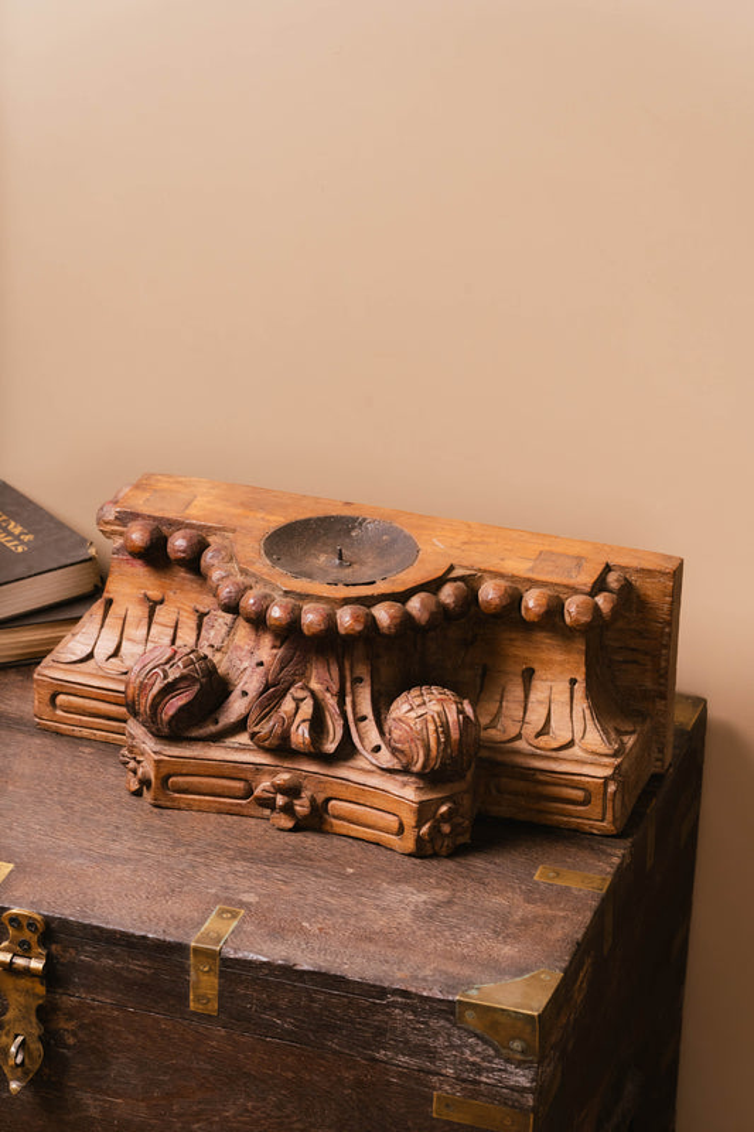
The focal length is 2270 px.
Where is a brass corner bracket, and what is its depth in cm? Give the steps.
Position in the image: (509, 1012)
Opposite edges: (460, 1025), (551, 999)
Span in the image = √((551 − 460)² + (1025 − 999)²) = 95 px
Physical span ≈ 5.3 cm
Distance = focal length × physical span / span in the image = 2270 × 5.3 / 95 = 126.6 cm
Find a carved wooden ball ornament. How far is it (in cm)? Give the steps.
Position in the image: (173, 689)
Opposite edges: (126, 703), (219, 675)
Span in the image = √((219 − 126)² + (703 − 675)²) = 97 px
Physical span ≈ 6.1 cm
Distance = focal length × physical span / span in the image = 2270 × 6.1 / 97 = 142.8 cm
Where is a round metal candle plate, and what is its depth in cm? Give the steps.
Position in the image: (340, 549)
Opposite edges: (262, 546), (418, 551)
Span in the image = √((418 − 262)² + (551 − 546)²) = 156 px
Physical span ≈ 10.1 cm
Distance = focal length × physical span / span in the image = 2270 × 10.1 / 156 = 147.0 cm
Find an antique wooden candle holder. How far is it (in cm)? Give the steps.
Position in the image: (369, 668)
Opposite edges: (70, 640), (669, 696)
Span in the image = √((669 − 70)² + (696 − 640)²) = 602 px
Physical span ≈ 38.0 cm
Distance = focal length × physical span / span in the image = 2270 × 38.0 / 602 = 143.3 cm
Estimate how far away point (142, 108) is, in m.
1.618
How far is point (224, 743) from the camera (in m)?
1.427
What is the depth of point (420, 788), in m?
1.379
